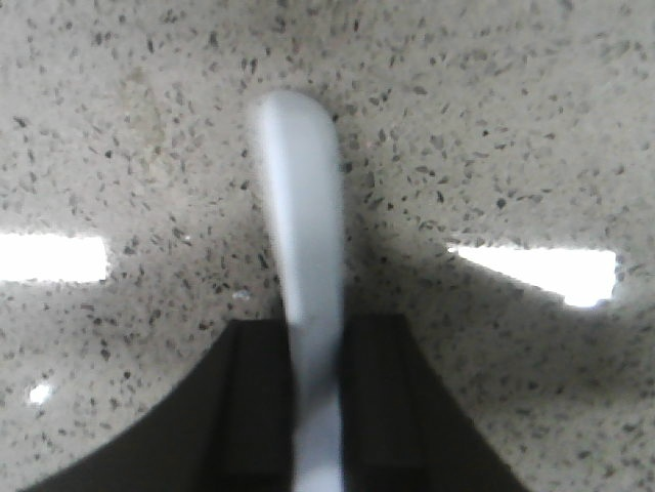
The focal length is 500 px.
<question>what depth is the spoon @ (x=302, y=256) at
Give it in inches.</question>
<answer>Roughly 4.2 inches.</answer>
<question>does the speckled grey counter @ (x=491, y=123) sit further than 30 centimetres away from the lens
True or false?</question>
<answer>false</answer>
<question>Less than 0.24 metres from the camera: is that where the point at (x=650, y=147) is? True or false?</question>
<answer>true</answer>
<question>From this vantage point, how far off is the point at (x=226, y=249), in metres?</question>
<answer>It's 0.136 metres away.</answer>
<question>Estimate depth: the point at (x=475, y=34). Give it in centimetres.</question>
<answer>Somewhere near 12.0 centimetres.</answer>
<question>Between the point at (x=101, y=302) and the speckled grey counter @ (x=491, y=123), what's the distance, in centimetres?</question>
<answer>Around 11.6 centimetres.</answer>
